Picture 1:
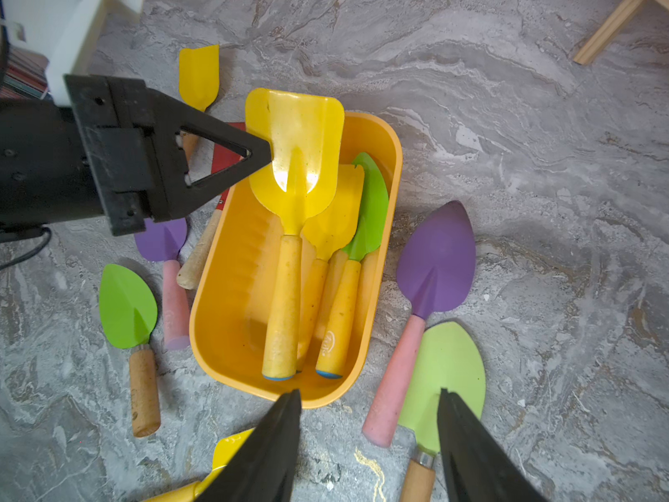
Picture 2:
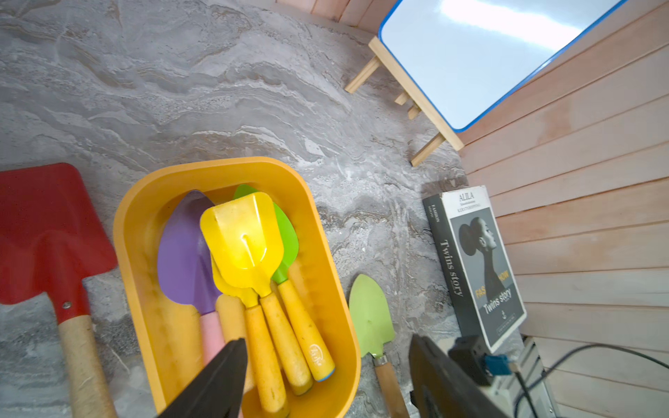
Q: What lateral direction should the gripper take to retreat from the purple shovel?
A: right
